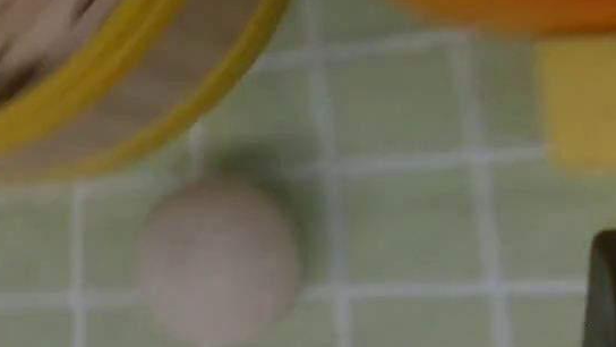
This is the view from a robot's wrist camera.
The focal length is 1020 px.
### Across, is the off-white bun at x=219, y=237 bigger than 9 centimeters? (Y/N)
N

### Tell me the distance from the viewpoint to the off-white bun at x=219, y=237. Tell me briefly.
From where the picture was taken, the off-white bun at x=219, y=237 is about 12.4 inches away.

